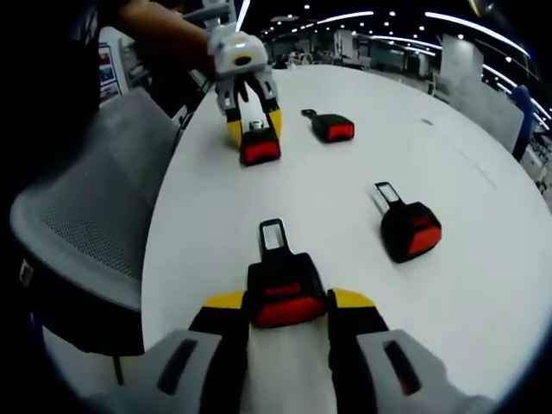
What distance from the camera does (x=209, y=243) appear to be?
0.163 m

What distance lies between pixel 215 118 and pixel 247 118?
0.113 m

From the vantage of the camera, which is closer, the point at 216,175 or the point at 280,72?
the point at 216,175

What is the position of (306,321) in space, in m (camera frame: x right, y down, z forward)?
(0.017, 0.075, 0.107)

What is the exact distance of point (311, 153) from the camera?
239mm

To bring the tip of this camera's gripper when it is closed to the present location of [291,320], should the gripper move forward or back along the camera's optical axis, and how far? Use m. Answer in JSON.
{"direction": "back", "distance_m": 0.024}

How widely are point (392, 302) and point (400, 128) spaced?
34.0 centimetres

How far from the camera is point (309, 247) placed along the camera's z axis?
0.495 ft

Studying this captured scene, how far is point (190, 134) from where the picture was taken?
0.362m

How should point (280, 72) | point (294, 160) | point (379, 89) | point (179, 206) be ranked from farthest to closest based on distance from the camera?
1. point (280, 72)
2. point (379, 89)
3. point (294, 160)
4. point (179, 206)

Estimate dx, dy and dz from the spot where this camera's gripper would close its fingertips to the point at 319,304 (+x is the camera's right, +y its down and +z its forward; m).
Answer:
(0.019, -0.003, -0.024)

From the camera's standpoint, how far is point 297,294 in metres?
0.104

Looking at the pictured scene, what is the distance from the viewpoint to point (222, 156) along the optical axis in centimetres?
26.3

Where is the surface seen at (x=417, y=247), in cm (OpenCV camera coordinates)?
(10.7, 2.9, 11.3)

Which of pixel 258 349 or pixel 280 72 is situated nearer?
pixel 258 349

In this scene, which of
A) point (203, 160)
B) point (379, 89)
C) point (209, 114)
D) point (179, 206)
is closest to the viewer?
point (179, 206)

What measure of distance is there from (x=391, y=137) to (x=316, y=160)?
165 mm

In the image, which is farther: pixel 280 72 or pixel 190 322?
pixel 280 72

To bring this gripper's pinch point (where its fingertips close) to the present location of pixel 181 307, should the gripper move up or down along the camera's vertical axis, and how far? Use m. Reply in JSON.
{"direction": "down", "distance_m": 0.021}

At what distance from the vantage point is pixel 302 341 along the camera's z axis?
102 mm

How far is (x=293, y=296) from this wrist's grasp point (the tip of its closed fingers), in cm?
2.4

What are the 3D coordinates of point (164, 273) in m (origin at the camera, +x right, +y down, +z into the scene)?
(-0.116, 0.062, 0.144)

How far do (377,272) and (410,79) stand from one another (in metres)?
5.990

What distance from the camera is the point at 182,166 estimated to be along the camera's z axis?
0.868 ft

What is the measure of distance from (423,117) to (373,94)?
0.675 feet

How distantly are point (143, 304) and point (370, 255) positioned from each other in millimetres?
218

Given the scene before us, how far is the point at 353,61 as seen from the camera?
3508mm
